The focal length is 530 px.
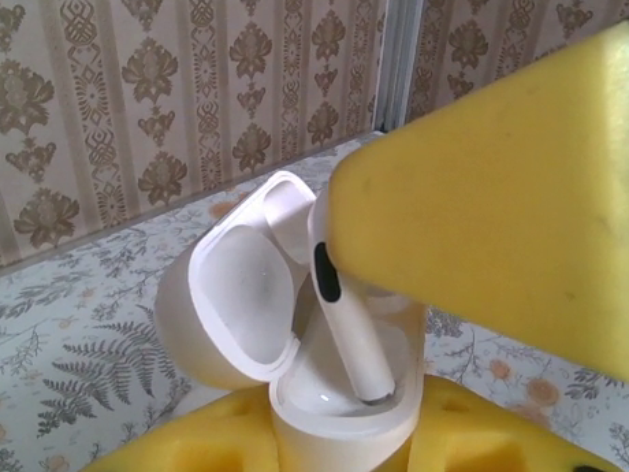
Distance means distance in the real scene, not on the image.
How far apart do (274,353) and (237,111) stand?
66.6 centimetres

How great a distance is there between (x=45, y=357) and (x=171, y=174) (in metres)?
0.288

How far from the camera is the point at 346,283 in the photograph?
0.070 m

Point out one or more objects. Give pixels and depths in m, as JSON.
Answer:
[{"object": "earbud", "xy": [354, 330], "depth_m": 0.071}, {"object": "lid", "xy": [244, 298], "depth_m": 0.077}, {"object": "charging case", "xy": [326, 427], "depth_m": 0.067}]

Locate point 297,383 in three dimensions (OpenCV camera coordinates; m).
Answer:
(-0.002, 0.021, 0.075)

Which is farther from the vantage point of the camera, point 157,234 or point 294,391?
point 157,234

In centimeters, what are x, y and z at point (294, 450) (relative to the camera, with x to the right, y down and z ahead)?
(-0.3, 2.7, 6.9)

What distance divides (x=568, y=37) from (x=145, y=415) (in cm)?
65.9

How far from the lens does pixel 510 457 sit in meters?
0.067

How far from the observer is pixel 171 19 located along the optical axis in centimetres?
58.4

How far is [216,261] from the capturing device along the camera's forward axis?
0.076m

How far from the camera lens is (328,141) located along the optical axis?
0.871 m

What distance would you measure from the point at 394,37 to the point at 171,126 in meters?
0.405

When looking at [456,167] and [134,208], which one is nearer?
[456,167]

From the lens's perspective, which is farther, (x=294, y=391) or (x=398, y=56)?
(x=398, y=56)

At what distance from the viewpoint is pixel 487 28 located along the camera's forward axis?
29.41 inches

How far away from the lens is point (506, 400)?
446 millimetres

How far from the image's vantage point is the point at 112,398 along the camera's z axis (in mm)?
429
